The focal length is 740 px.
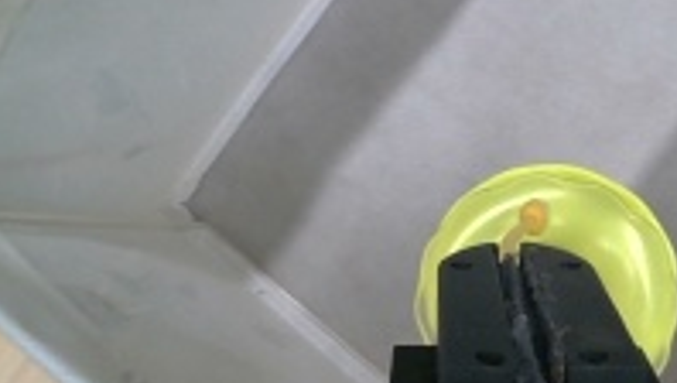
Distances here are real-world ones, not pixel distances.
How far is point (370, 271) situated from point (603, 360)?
0.984 feet

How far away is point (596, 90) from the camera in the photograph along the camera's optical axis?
0.35 m

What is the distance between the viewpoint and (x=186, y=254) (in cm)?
37.8

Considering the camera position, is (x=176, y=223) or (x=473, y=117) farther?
(x=176, y=223)

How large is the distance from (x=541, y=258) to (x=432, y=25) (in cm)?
27.3

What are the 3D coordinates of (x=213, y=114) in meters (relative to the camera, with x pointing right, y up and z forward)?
(-0.063, 0.039, 0.404)

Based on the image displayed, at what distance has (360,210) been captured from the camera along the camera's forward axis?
0.39 m

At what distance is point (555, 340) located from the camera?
8.8 centimetres

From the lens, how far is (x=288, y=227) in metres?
0.40

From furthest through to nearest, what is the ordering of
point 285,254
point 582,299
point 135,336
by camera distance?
point 285,254
point 135,336
point 582,299

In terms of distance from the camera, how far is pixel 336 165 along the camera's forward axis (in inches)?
15.51

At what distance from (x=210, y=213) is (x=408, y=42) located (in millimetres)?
139

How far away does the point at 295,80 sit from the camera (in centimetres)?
40.7

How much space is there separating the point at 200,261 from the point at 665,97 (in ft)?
0.79

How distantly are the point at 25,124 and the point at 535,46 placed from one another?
22.8cm

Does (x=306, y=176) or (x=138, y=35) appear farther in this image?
(x=306, y=176)

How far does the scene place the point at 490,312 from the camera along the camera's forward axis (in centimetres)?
9.9

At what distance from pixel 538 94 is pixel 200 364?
0.21 meters

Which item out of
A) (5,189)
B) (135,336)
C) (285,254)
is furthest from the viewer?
(285,254)

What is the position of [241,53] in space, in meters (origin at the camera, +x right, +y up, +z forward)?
(-0.047, 0.068, 0.390)

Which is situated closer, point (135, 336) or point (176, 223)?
point (135, 336)

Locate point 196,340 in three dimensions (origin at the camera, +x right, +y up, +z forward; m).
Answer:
(-0.053, -0.057, 0.289)

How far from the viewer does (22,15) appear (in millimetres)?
272
